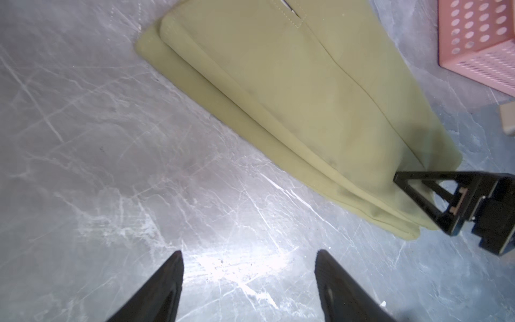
**Q: how far are the fingertips from the skirt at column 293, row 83?**
17.1cm

